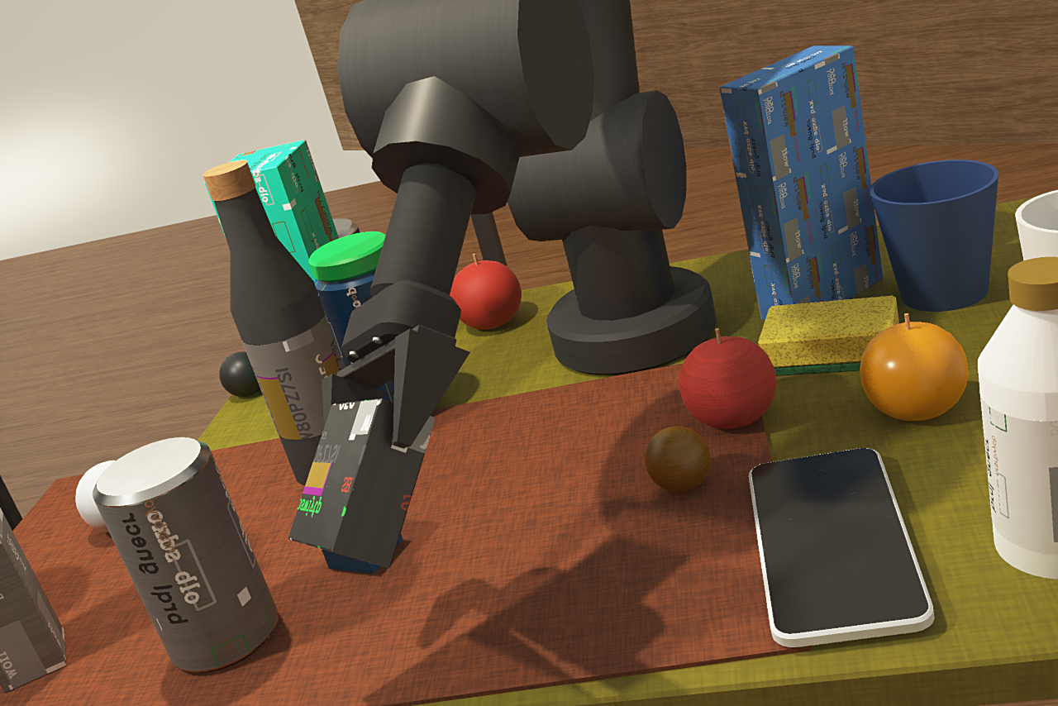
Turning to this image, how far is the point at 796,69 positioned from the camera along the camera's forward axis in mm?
806

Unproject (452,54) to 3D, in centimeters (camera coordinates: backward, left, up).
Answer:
(-58.8, 3.9, 15.4)

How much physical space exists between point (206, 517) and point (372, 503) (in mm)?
143

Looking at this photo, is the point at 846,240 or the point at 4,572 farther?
the point at 846,240

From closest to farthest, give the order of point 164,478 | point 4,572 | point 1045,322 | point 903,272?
point 1045,322 < point 164,478 < point 4,572 < point 903,272

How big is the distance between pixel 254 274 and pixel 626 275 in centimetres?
27.4

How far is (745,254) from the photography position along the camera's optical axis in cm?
101.9

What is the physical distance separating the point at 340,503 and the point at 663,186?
0.404 metres

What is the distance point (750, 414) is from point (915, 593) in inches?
7.65

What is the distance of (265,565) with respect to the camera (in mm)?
739

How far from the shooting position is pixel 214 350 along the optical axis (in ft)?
12.717

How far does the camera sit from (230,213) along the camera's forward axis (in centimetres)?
74.8

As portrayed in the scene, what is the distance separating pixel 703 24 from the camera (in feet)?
14.223

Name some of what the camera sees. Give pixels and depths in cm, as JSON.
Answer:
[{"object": "ball", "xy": [677, 459], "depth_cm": 67.4}, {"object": "phone", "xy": [836, 550], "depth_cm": 59.6}]

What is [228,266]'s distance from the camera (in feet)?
15.571

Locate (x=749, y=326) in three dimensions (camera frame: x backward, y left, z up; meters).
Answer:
(-0.886, -0.171, 0.021)

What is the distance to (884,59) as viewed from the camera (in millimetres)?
3927
